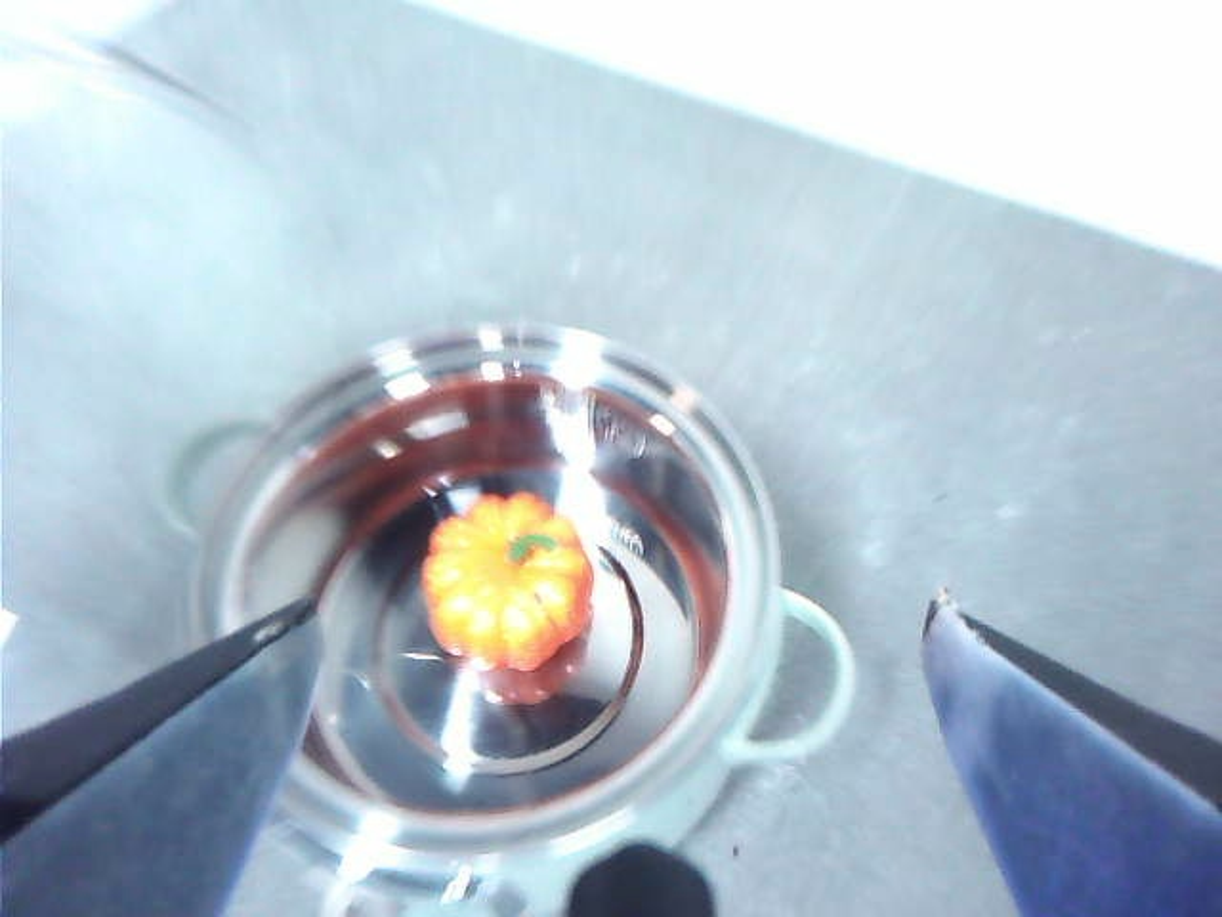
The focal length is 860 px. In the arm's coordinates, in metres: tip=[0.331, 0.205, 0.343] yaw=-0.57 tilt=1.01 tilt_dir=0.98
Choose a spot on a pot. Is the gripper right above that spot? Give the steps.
Pot: pixel (753, 554)
Going straight down, the gripper lands at: (596, 884)
Offset right in the image ≈ 0.060 m
Offset up in the image ≈ 0.119 m
Image right, in the arm's axes = (cos(yaw), sin(yaw)) = (cos(-0.57), sin(-0.57)) = (0.842, -0.540)
Image up, in the arm's axes = (-sin(yaw), cos(yaw)) = (0.540, 0.842)
Move = offset right · image right + offset up · image up = 0.060 · (0.842, -0.540) + 0.119 · (0.540, 0.842) = (0.115, 0.068) m
Target = tip + move = (0.331, 0.205) + (0.115, 0.068) = (0.446, 0.273) m
Length of the move = √(0.115² + 0.068²) = 0.134 m
Lined up (within 0.02 m)? 0.134 ≥ 0.02, so no
